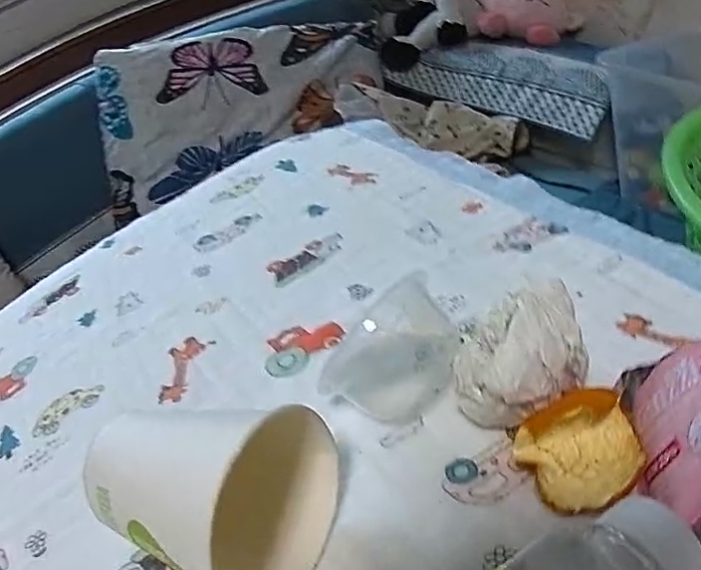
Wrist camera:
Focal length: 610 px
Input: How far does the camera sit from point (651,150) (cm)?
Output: 85.5 centimetres
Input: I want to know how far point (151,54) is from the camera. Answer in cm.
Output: 107.5 centimetres
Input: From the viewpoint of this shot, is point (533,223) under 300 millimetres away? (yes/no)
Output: no
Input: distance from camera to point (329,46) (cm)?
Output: 122.2 centimetres
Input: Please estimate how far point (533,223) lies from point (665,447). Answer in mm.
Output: 207 millimetres
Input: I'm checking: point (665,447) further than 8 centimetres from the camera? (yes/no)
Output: yes
